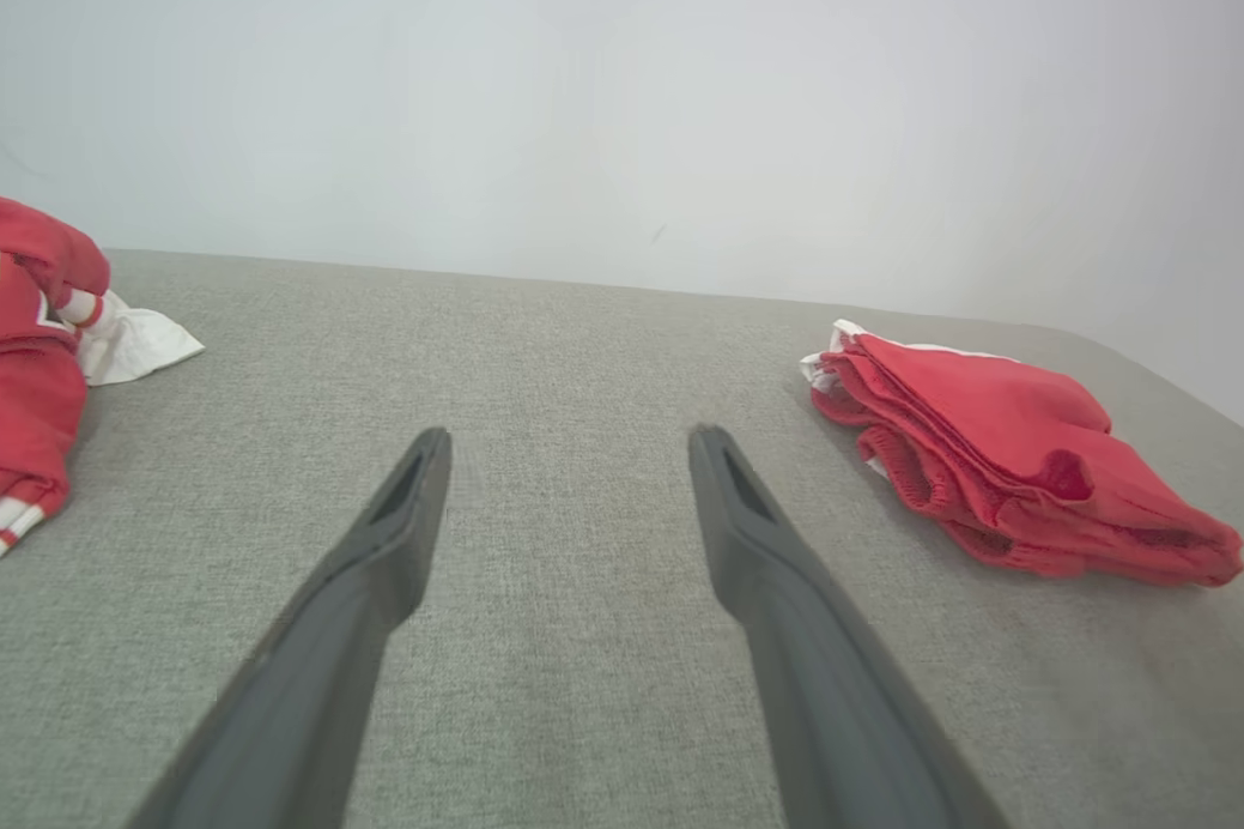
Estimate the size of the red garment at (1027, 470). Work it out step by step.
Real size ≈ 18.3 cm
Endpoints: (851, 334), (1174, 584)
Apparent size = √((1174 - 851)² + (584 - 334)²) = 408 px
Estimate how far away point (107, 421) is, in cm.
23.5
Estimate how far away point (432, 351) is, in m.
0.314
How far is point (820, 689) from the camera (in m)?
0.063
